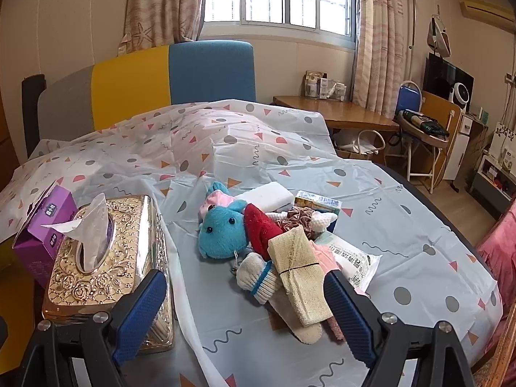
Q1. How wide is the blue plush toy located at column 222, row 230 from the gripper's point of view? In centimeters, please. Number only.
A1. 6.3

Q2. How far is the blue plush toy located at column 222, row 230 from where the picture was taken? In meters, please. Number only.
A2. 0.291

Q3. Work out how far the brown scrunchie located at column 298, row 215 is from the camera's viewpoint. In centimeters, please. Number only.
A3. 30.7

